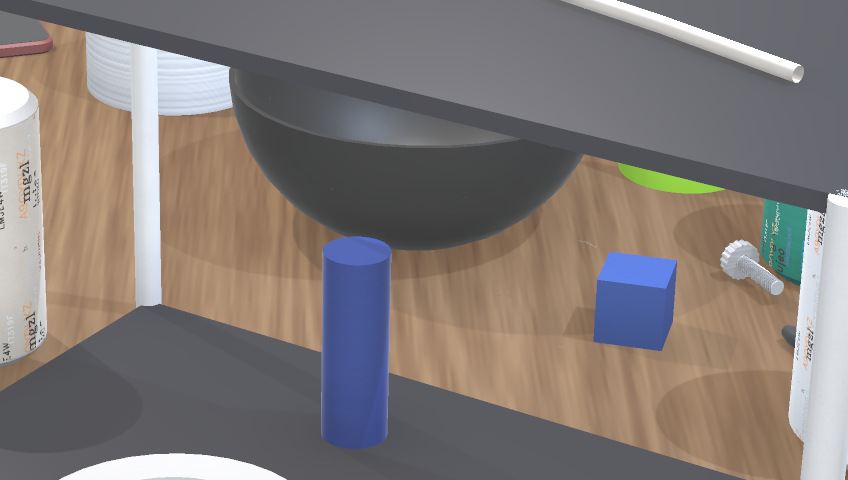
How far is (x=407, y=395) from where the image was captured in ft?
3.862

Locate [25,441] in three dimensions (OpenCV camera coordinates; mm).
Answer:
(-170, 86, 1130)

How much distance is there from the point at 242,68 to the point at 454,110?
0.074 m

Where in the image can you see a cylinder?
(355, 342)

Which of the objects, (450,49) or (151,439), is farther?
(151,439)

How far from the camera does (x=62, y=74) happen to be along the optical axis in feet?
5.056

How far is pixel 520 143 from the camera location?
49.77 inches

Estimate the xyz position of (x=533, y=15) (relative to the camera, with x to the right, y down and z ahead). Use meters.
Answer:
(0.034, -0.070, 0.826)

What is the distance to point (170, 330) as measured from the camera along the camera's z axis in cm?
123.0

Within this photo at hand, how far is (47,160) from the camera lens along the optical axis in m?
1.424

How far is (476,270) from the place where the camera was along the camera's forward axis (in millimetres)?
1312

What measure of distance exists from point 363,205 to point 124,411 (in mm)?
182

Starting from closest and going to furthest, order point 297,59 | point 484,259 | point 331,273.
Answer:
point 297,59, point 331,273, point 484,259

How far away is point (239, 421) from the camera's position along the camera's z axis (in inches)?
45.32

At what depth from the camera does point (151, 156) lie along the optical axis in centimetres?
122.1

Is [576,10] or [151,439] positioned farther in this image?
[151,439]

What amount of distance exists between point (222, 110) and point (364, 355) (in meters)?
0.412

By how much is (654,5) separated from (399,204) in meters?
0.446
